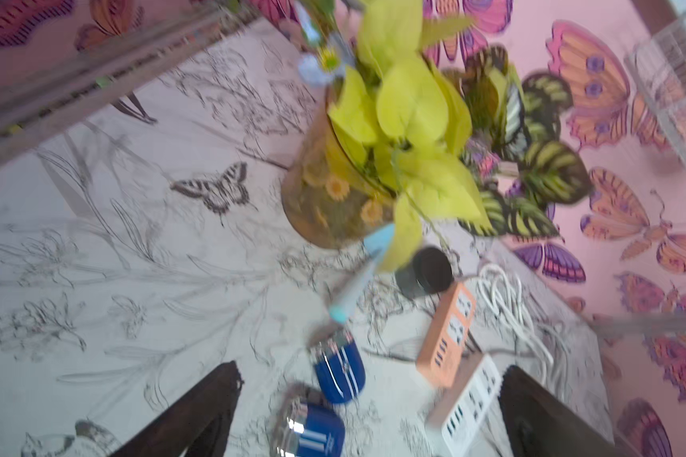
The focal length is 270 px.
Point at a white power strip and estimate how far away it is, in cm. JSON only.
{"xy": [453, 421], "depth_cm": 36.3}
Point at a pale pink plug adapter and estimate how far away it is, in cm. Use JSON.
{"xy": [437, 361], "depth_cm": 38.3}
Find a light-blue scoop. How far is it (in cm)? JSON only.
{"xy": [342, 303], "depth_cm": 34.8}
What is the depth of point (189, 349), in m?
0.26
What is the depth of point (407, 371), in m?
0.38
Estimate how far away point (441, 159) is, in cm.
17.3
